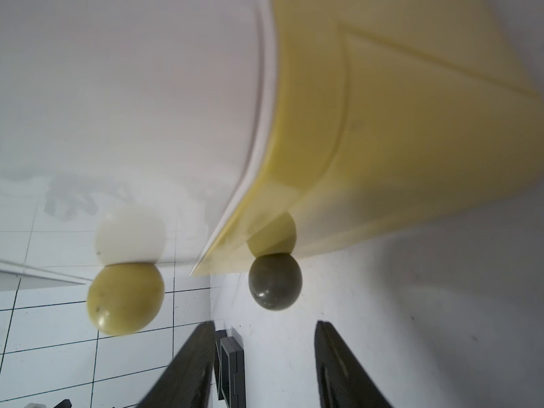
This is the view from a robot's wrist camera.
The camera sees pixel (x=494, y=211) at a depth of 2.6 in.
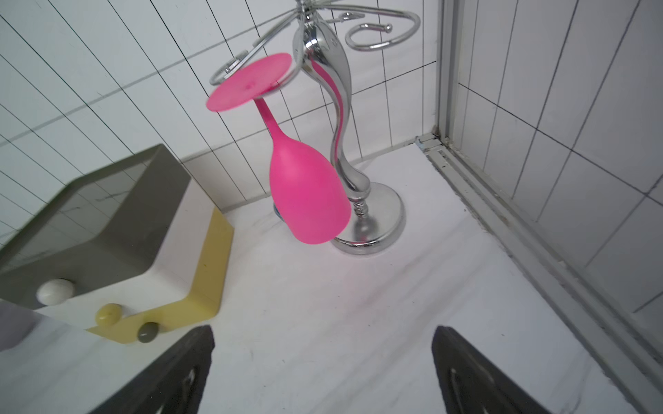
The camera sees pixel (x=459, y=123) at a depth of 19.5 in.
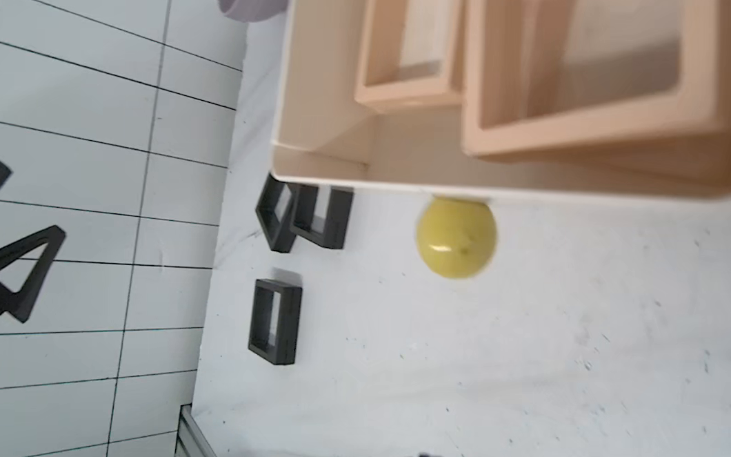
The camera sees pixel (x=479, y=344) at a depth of 10.8 in.
